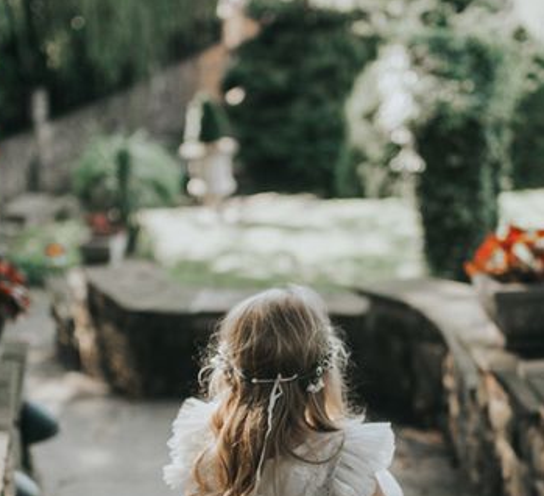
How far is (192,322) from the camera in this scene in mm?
7736

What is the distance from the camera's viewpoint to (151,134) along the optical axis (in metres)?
20.3

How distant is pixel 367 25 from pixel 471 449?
10847mm

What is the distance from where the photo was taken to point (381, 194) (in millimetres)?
15213

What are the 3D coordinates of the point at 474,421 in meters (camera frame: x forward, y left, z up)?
(5.95, -0.94, -0.80)

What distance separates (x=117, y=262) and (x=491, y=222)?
9.27 feet

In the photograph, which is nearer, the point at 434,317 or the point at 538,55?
the point at 434,317

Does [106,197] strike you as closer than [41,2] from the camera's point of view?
Yes

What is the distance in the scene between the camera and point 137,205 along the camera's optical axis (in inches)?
541

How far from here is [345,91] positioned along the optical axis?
1903 centimetres

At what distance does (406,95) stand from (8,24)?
982 cm

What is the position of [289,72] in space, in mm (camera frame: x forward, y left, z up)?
(19221, -255, 2572)

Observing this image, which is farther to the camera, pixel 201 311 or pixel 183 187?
pixel 183 187

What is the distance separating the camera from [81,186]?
49.5 feet

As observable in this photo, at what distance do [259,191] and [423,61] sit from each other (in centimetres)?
1001

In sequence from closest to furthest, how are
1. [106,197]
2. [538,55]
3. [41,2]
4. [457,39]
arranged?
[457,39] → [106,197] → [538,55] → [41,2]

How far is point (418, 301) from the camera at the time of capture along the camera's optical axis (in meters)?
7.12

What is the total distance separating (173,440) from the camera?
2.73m

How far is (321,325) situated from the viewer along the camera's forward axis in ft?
8.35

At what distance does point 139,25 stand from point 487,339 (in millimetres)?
13209

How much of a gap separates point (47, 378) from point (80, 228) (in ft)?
21.2

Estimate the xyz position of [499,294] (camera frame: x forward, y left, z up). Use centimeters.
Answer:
(543, -96, -19)

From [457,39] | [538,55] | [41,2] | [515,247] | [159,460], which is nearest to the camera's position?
[515,247]
